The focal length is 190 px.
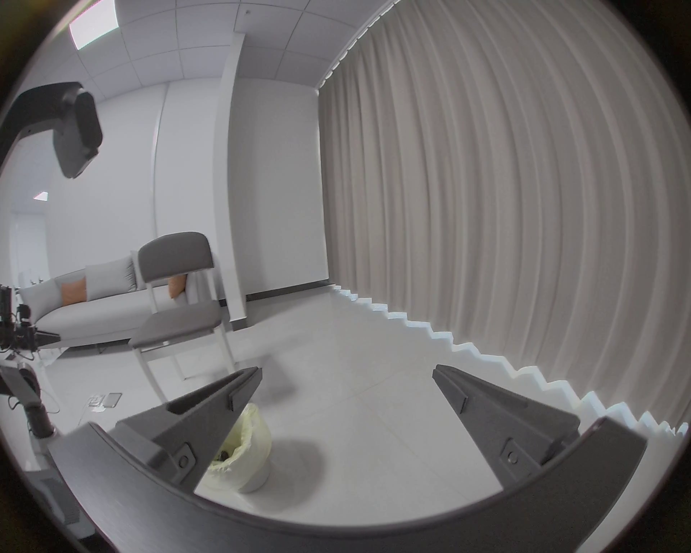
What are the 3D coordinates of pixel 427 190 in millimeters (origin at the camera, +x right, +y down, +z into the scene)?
(554, -581, 1124)

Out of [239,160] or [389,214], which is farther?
[239,160]

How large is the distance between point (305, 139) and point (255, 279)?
1.905 meters

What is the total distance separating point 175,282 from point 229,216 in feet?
2.094

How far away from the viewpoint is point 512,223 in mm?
664

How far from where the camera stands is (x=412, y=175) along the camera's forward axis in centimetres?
112.7

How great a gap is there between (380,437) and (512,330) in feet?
2.716

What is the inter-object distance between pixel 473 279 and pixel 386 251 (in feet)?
2.353

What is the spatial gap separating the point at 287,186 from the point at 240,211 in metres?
0.636

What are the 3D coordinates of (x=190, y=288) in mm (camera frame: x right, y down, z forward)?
(-1152, 87, 1148)

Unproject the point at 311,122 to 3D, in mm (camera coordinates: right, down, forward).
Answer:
(-462, -2093, 2078)

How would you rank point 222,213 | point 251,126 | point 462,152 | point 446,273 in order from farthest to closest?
point 251,126
point 222,213
point 446,273
point 462,152

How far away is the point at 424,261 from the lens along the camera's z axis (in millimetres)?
1226

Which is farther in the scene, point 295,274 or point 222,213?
point 295,274

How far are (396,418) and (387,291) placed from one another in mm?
1060

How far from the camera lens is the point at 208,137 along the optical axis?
4.836 feet

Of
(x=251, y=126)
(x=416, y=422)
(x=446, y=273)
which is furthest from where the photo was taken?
(x=251, y=126)

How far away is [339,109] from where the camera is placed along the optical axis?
1665mm

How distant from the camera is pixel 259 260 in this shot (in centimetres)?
208.9

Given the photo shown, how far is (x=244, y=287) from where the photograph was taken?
6.721 feet

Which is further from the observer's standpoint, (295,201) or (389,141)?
(295,201)

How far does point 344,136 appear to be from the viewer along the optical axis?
1.684 m

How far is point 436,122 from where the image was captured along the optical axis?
2.854ft
